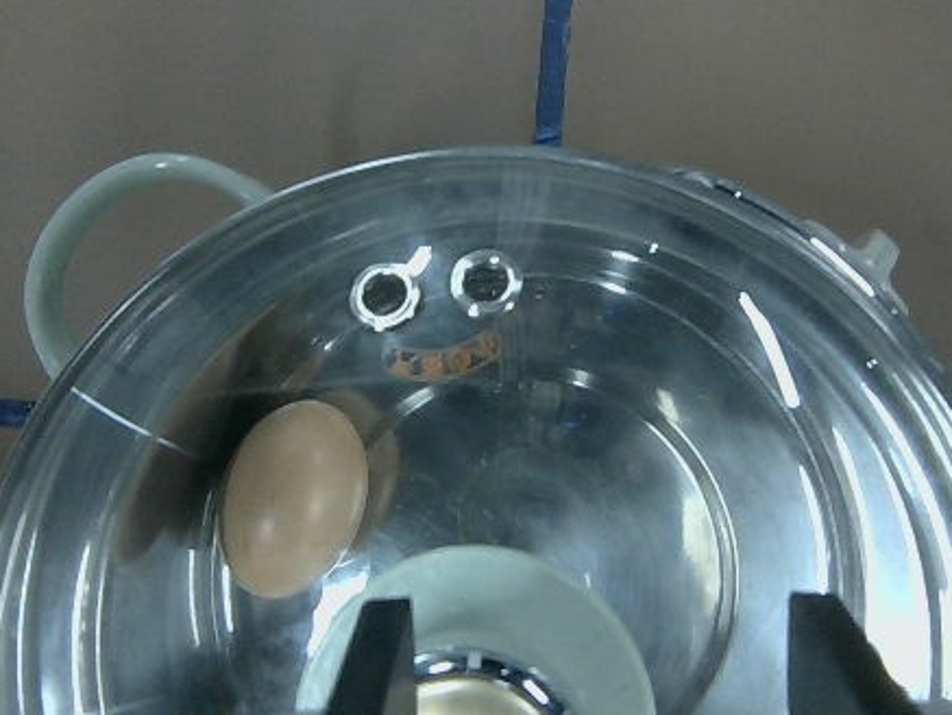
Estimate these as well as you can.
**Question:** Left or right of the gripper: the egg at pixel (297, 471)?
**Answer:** Left.

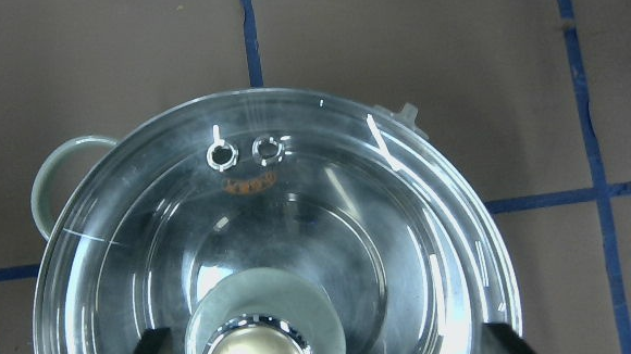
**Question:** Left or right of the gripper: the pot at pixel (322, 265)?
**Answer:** Right.

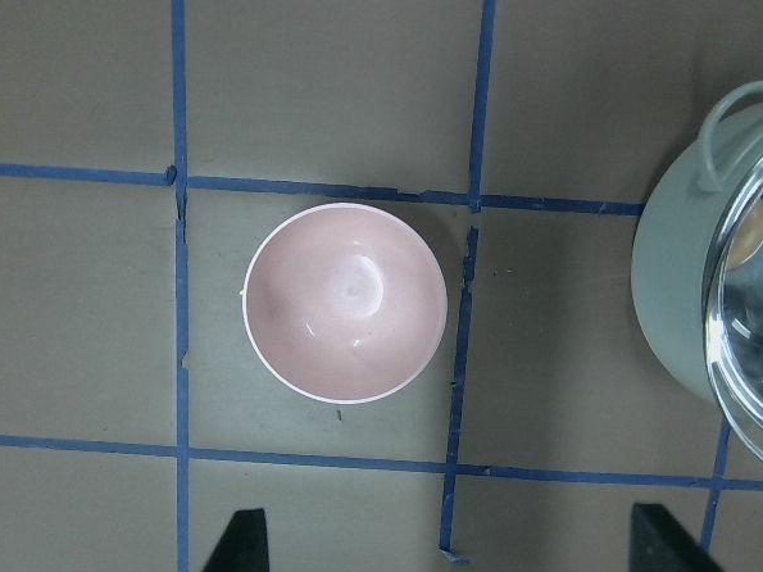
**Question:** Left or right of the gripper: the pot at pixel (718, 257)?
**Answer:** Right.

